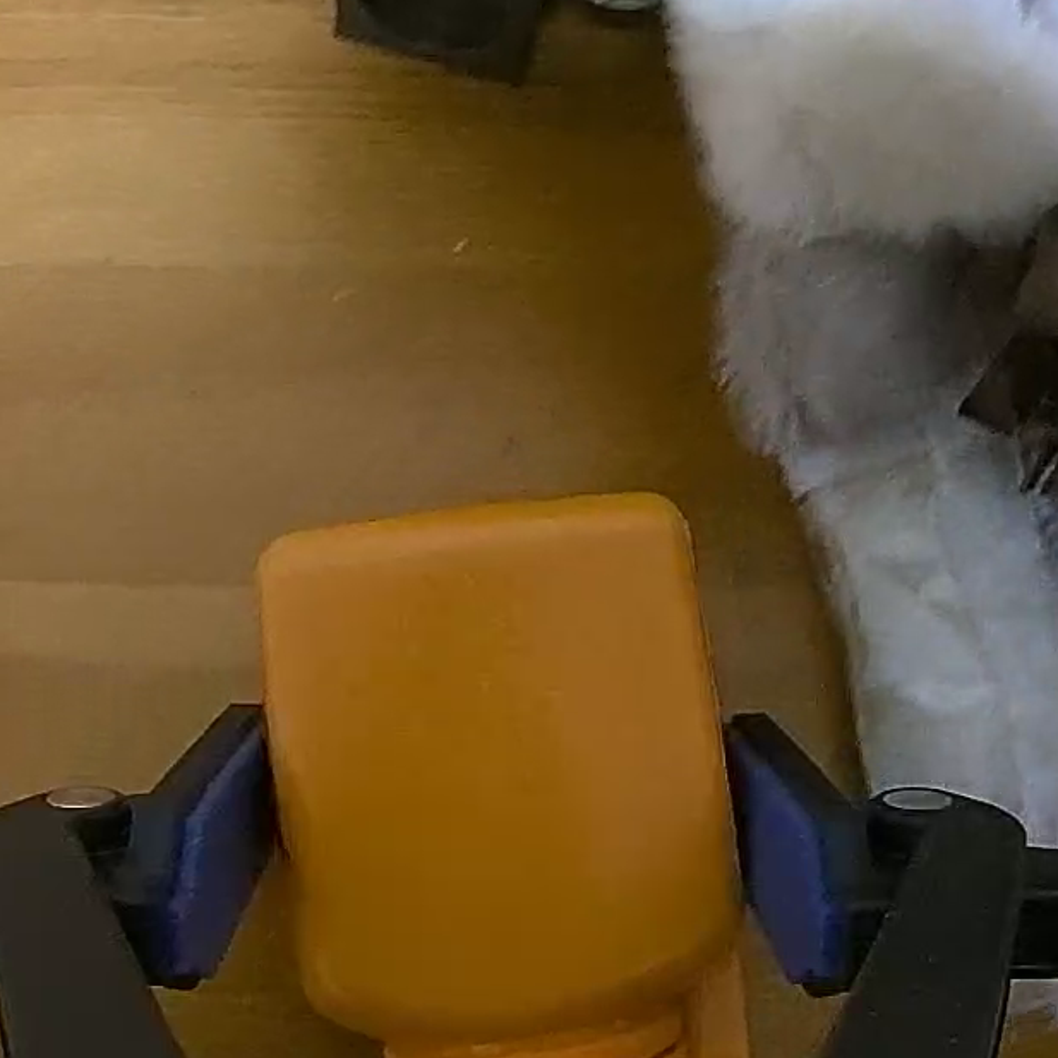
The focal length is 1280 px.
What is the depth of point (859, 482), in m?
0.16
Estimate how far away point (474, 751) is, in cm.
12.7
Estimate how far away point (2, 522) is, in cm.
17.6
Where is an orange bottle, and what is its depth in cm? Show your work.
Pixel: (499, 755)
Endpoints: (278, 832), (728, 782)
Size in pixels = √((728 - 278)² + (832 - 782)²) = 453 px
Actual size ≈ 4.7 cm
Depth = focal length · actual size / size in pixels = 1280 · 4.7 / 453 = 13.3 cm
